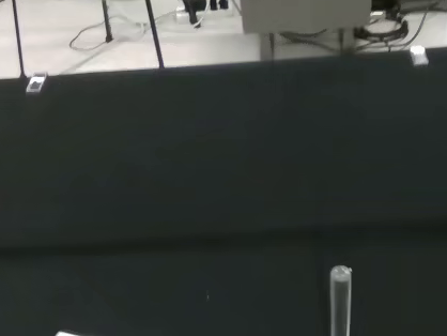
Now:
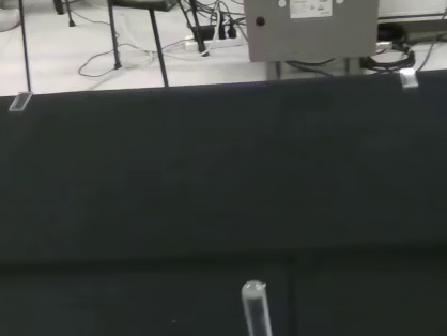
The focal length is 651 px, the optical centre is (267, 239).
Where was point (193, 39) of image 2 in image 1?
[184, 10]
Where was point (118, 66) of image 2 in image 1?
[109, 39]
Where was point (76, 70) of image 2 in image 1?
[67, 43]
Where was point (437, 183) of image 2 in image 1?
out of view
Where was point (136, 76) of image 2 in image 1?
[128, 49]
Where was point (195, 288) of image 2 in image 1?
[225, 265]
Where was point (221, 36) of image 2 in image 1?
[213, 7]
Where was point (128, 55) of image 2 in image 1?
[119, 27]
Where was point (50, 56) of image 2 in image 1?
[40, 29]
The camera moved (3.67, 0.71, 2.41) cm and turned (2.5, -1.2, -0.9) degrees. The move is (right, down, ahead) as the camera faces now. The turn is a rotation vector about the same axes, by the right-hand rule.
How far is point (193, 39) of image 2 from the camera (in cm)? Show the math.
In image 1: (184, 10)
Lens distortion: small
Without the rotation = (184, 10) rotated by (-2.5, 1.2, 0.9) degrees = (202, 41)
Parallax in x = 202 - 193 = 9 px, too small to triangulate
Estimated depth: about 267.3 cm
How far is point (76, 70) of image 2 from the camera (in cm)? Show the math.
In image 1: (67, 43)
Lens distortion: small
Without the rotation = (67, 43) rotated by (-2.5, 1.2, 0.9) degrees = (87, 72)
Parallax in x = 87 - 76 = 11 px
Pixels from centre = 87 - 267 = -180 px
Depth = (focal length * move right - pixels from centre * move ahead) / parallax = (651 * 3.67 - (-180) * 2.41) / 11 = (2389.17 - (-433.8)) / 11 = 2822.97 / 11 = 256.6 cm
